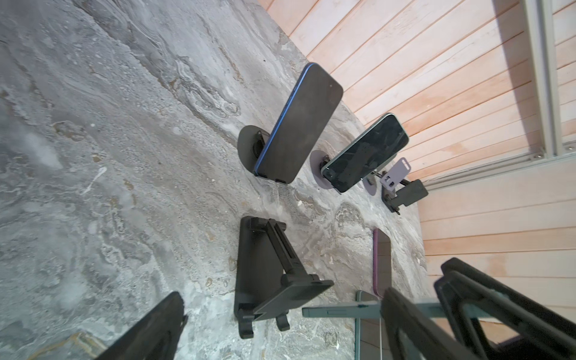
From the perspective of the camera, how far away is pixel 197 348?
200 mm

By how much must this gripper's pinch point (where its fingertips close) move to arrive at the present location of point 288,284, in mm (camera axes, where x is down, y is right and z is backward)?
(36, 5, -92)

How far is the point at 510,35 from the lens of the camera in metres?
0.424

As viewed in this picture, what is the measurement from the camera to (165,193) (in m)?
0.219

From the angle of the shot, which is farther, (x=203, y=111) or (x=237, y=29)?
(x=237, y=29)

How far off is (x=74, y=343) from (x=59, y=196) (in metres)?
0.109

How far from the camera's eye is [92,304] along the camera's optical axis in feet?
0.534

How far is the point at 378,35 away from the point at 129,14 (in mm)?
478

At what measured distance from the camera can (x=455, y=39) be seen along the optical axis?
444 millimetres

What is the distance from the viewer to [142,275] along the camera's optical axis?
0.188 metres

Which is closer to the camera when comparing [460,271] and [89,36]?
[460,271]

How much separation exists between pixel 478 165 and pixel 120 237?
98.1 cm

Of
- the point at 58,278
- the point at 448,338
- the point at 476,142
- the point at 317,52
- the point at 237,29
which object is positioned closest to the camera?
the point at 448,338

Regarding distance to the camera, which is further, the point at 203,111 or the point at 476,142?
the point at 476,142

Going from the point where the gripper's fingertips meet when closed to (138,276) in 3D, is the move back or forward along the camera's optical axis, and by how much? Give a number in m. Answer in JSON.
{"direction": "forward", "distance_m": 0.091}

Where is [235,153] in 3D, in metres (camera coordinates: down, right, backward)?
(-0.041, -0.069, -0.290)

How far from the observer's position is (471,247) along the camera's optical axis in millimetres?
654

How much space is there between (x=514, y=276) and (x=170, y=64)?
0.935 m

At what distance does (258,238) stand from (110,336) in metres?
0.160

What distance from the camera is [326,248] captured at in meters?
0.363

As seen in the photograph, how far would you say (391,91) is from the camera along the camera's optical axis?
1.832 ft

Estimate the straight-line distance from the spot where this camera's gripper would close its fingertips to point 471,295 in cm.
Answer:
10.6

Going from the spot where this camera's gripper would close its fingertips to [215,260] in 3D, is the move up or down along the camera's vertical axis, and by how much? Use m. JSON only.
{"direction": "down", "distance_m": 0.033}

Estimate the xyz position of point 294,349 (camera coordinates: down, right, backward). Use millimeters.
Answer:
(206, 16, -269)

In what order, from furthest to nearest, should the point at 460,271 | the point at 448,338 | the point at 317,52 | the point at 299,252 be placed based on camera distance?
the point at 317,52 → the point at 299,252 → the point at 460,271 → the point at 448,338

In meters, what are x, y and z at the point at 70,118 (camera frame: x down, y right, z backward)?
(-0.057, -0.194, -0.185)
